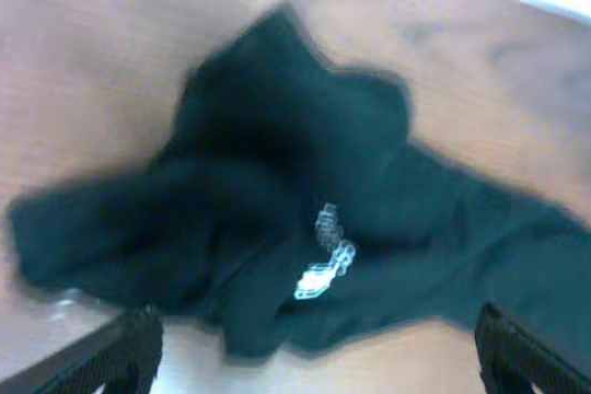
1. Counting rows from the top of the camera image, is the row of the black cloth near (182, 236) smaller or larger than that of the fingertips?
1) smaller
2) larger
1) smaller
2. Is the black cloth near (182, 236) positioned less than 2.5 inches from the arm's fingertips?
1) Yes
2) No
2) No
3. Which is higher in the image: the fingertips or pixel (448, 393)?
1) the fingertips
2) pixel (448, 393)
1) the fingertips
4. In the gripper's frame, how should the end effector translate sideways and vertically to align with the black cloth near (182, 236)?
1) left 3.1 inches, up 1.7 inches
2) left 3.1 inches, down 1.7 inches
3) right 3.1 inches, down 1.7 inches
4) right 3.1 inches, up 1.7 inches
2) left 3.1 inches, down 1.7 inches
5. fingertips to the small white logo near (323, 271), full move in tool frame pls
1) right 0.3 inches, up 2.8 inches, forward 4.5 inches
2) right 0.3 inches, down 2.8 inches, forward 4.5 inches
2) right 0.3 inches, down 2.8 inches, forward 4.5 inches
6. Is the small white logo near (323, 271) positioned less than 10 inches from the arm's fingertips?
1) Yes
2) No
1) Yes
